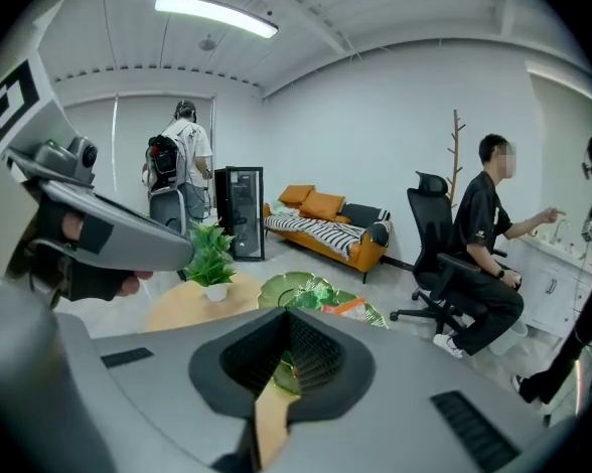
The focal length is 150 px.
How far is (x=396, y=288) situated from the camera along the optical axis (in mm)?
1319

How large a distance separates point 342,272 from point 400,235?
2.628 ft

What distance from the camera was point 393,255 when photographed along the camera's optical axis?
66.47 inches

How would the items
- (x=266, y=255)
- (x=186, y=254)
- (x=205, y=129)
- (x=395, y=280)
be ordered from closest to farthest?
1. (x=186, y=254)
2. (x=395, y=280)
3. (x=266, y=255)
4. (x=205, y=129)

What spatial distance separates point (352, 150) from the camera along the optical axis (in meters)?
1.730

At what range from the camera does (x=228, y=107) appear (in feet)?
7.114

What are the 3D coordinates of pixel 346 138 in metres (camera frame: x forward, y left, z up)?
(1.735, -0.672, 1.270)

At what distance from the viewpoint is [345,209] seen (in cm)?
193.2

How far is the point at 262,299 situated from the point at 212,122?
3.238m

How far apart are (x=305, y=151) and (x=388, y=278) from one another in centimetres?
210.6

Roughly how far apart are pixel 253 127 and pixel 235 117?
0.411 m

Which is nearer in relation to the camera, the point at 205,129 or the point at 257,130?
the point at 205,129

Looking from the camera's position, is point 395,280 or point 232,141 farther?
point 232,141

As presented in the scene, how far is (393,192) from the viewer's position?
60.50 inches

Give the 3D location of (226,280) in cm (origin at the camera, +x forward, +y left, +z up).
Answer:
(51.8, 25.6, -16.3)

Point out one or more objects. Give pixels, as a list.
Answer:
- seated person (486, 240)

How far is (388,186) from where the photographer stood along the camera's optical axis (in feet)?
5.118

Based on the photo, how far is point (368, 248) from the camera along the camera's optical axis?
4.087 ft
